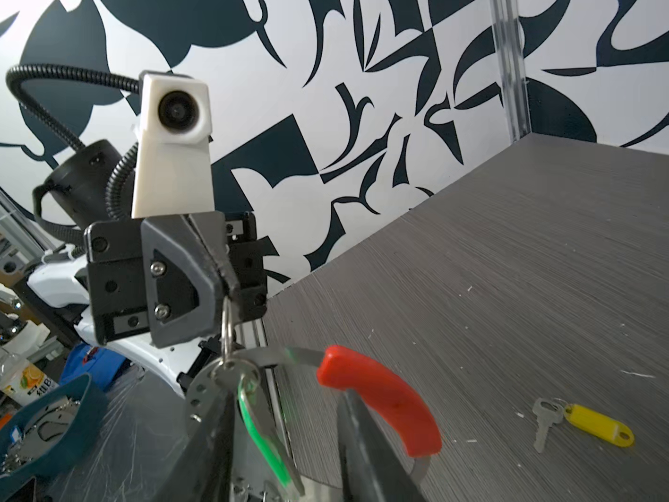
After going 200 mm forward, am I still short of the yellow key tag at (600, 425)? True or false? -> false
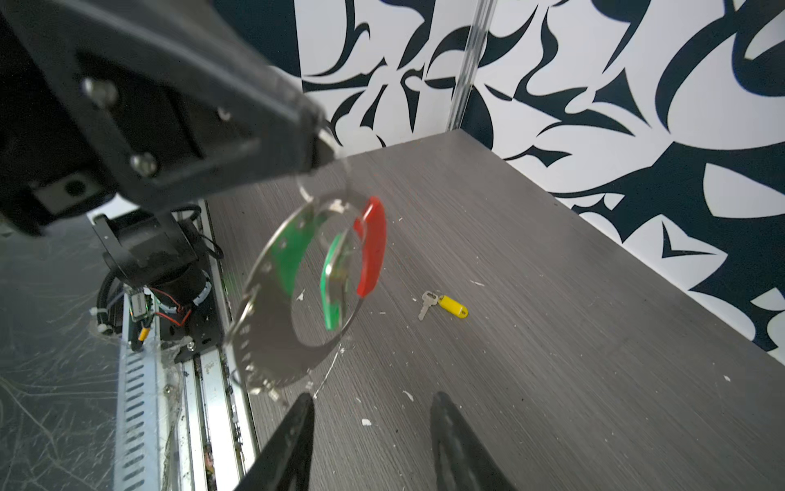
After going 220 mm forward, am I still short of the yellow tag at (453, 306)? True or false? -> true
